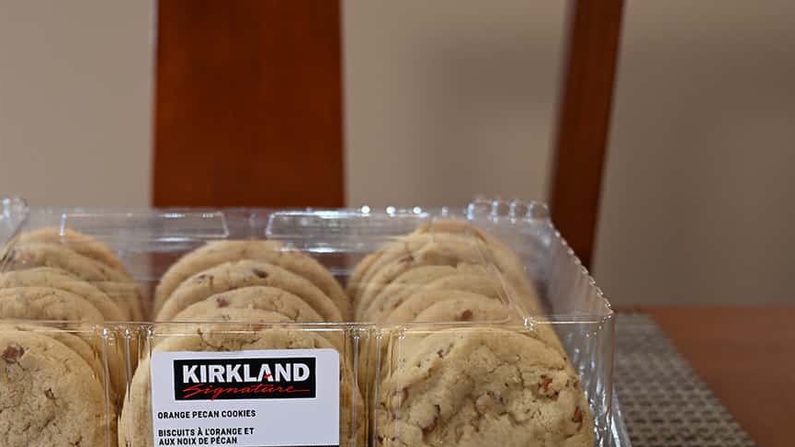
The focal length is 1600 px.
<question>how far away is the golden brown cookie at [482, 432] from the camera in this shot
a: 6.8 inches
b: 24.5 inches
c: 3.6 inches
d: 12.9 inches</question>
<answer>b: 24.5 inches</answer>
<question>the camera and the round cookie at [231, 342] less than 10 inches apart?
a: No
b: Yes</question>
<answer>a: No</answer>
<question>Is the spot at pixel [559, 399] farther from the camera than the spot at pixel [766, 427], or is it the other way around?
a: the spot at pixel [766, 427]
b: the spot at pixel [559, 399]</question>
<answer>a: the spot at pixel [766, 427]</answer>
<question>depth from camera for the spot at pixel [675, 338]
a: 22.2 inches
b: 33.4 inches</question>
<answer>b: 33.4 inches</answer>
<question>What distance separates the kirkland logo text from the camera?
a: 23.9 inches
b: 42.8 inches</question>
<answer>a: 23.9 inches</answer>
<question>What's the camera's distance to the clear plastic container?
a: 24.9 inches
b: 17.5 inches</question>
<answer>a: 24.9 inches</answer>
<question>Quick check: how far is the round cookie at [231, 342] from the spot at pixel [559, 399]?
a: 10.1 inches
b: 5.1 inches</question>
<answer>b: 5.1 inches</answer>
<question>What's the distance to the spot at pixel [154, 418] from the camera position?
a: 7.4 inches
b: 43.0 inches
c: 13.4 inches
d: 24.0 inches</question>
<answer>d: 24.0 inches</answer>
